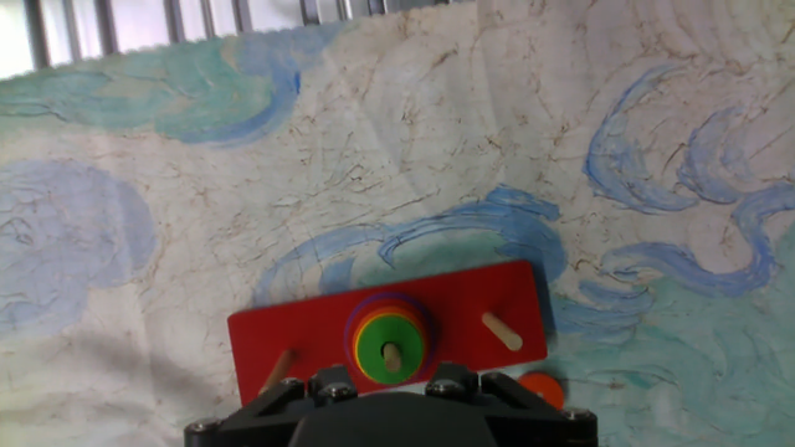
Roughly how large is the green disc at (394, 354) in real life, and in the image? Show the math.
Real size ≈ 3.4 cm
Opposite edges: (366, 325), (413, 373)
Size in the image = sqrt((413 - 366)^2 + (373 - 325)^2) = 67 px
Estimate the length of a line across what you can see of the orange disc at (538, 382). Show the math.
Real size ≈ 2.7 cm
Opposite edges: (525, 373), (563, 399)
Size in the image = sqrt((563 - 525)^2 + (399 - 373)^2) = 46 px
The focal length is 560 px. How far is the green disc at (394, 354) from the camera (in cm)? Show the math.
Depth = focal length * real size / size in the image = 560 * 3.4 / 67 = 28.4 cm
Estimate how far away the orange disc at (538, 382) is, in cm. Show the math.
Depth = focal length * real size / size in the image = 560 * 2.7 / 46 = 32.9 cm
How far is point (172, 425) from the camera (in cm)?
32.7
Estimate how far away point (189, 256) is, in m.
0.330
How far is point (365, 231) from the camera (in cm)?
33.5
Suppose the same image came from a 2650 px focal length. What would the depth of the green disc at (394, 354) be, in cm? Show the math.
Depth = focal length * real size / size in the image = 2650 * 3.4 / 67 = 134.5 cm
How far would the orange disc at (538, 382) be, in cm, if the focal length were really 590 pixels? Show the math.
Depth = focal length * real size / size in the image = 590 * 2.7 / 46 = 34.6 cm
